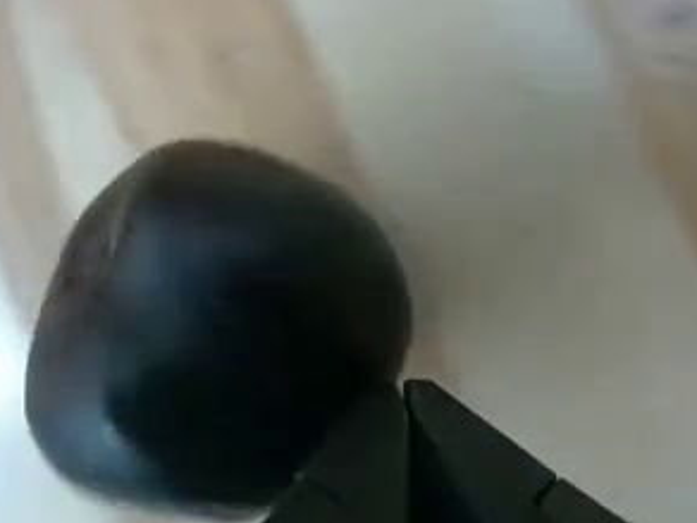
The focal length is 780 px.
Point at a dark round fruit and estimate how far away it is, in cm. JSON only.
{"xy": [223, 325], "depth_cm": 10.6}
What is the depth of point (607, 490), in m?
0.132
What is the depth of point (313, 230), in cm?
11.3
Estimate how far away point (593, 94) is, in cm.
12.3
